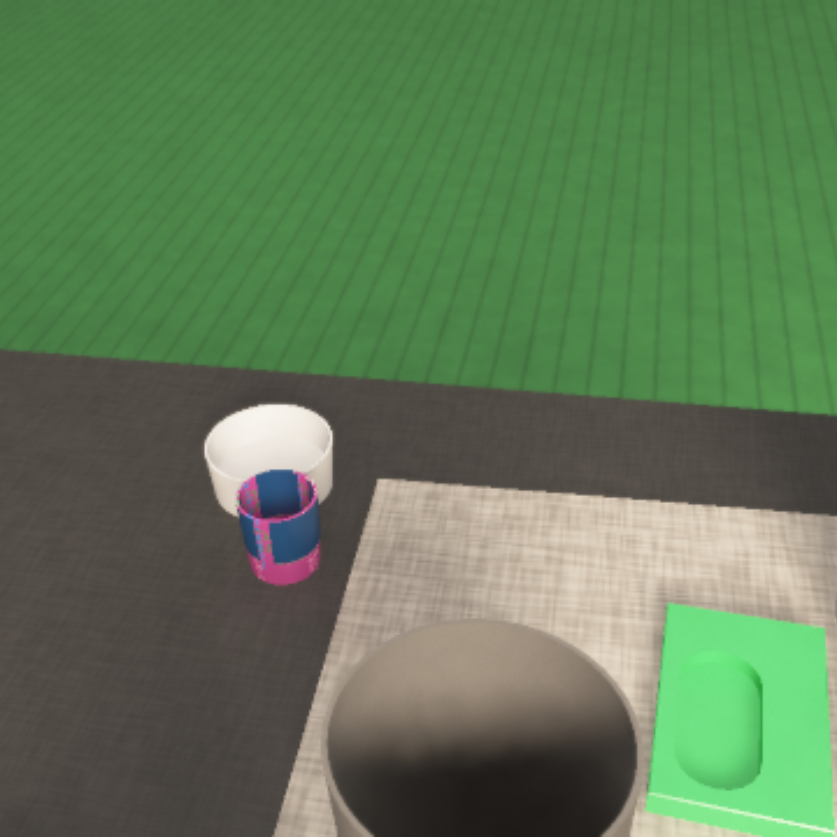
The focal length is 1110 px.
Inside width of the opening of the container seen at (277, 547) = 0.03 m
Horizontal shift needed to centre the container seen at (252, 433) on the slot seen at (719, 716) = 0.21 m
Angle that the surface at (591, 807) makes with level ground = 87 deg
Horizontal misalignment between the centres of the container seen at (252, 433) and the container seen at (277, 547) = 0.05 m
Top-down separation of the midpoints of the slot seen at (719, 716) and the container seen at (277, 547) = 0.18 m
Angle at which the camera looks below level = 36 deg
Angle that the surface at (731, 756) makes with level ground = 0 deg
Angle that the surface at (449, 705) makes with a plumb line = 3 deg
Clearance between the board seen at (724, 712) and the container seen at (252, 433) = 0.15 m
